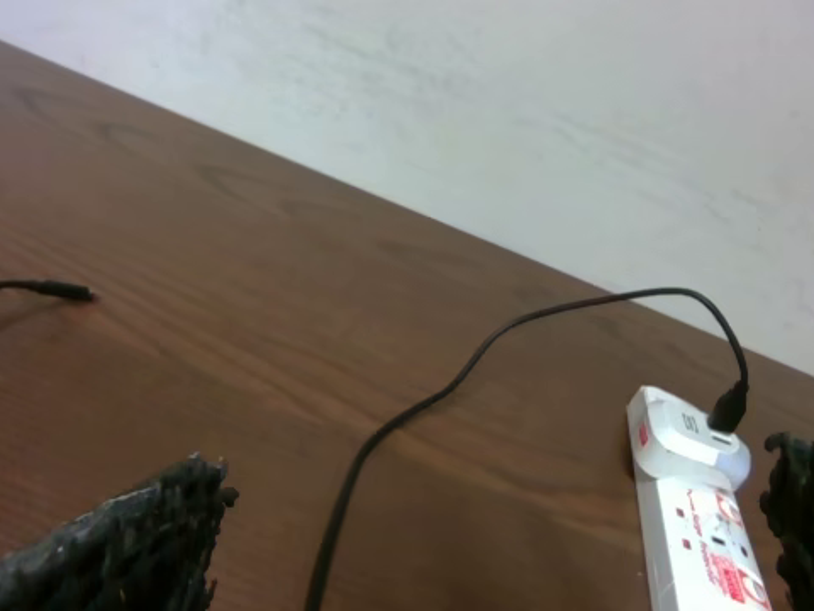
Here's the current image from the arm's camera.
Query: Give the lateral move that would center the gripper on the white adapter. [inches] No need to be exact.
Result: Right: 5 inches.
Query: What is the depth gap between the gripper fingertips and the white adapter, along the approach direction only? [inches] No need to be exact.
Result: Approx. 8 inches.
